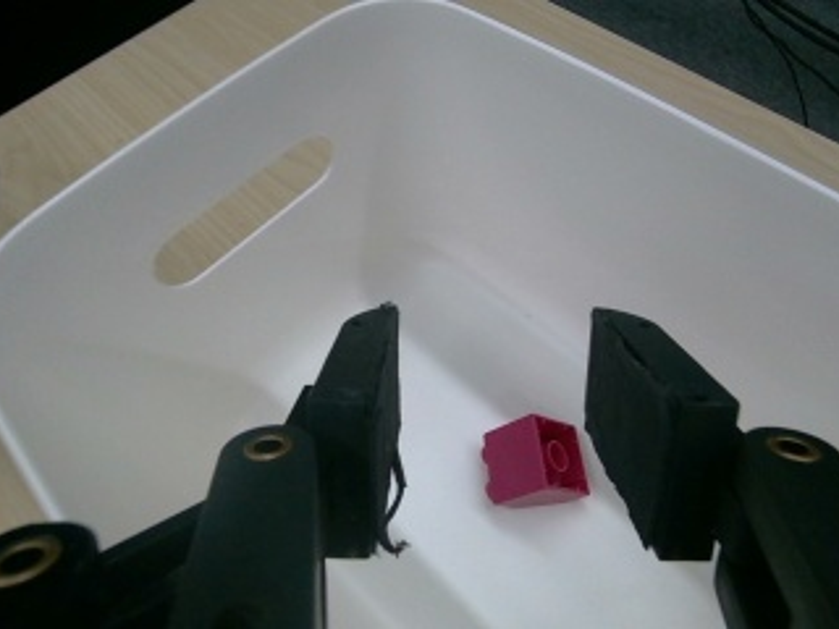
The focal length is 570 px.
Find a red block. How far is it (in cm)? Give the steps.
Position in the image: (533, 462)
Edge pixels: (486, 465), (579, 455)
Size in the image = √((579 - 486)² + (465 - 455)²) = 94 px
Physical size ≈ 4.0 cm
Distance from the camera = focal length × physical size / size in the image = 570 × 4.0 / 94 = 24.3 cm
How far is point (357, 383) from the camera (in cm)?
7.5
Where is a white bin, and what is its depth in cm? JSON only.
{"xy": [730, 224], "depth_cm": 17.6}
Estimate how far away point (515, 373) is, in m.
0.28
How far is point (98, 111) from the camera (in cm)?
39.4
